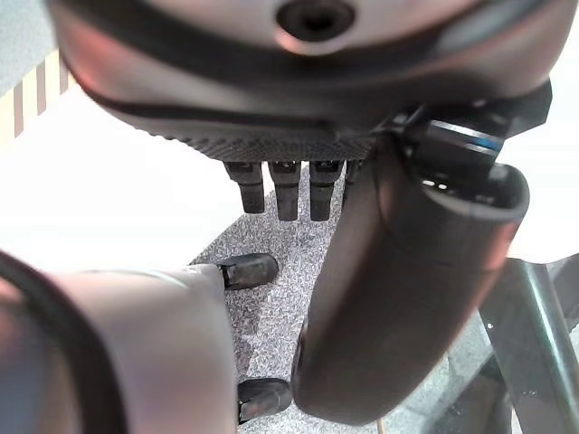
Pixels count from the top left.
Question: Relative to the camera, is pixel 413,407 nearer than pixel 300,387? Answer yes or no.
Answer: No.

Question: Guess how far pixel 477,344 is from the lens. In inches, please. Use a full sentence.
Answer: Pixel 477,344 sits 24 inches from the camera.

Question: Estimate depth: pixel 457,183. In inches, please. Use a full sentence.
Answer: Along the camera's viewing axis, pixel 457,183 is 2 inches out.

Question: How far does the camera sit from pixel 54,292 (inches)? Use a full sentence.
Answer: The estimated depth of pixel 54,292 from the camera is 5 inches.

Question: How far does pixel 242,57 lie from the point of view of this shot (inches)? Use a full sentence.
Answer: The z-distance from the camera to pixel 242,57 is 2 inches.

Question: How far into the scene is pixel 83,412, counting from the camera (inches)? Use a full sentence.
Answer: The distance from the camera to pixel 83,412 is 4 inches.

